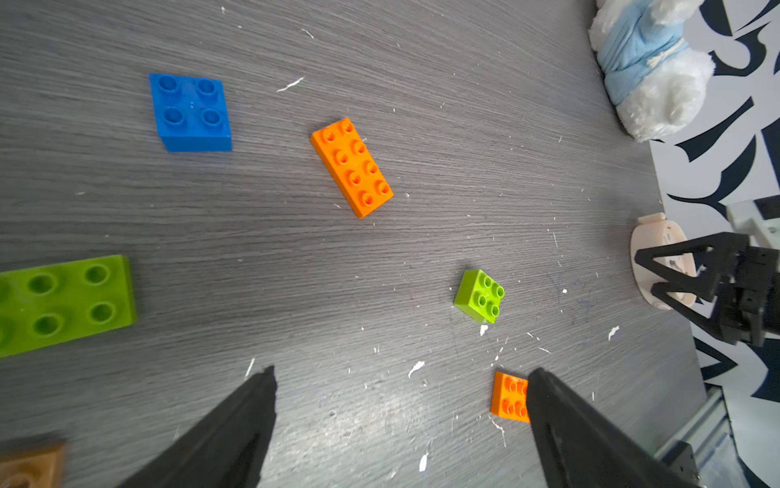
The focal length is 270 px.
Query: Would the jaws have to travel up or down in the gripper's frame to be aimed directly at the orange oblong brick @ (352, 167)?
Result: up
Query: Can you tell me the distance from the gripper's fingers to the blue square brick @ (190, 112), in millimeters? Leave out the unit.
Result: 161
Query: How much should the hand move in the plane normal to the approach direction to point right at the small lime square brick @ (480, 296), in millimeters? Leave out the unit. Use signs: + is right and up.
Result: 68, -51
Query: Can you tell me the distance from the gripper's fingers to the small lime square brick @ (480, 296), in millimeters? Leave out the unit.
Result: 141
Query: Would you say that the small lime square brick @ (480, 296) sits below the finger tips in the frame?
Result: no
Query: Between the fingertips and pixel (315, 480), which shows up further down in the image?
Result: pixel (315, 480)
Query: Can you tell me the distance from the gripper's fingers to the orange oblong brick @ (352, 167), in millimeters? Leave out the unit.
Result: 142
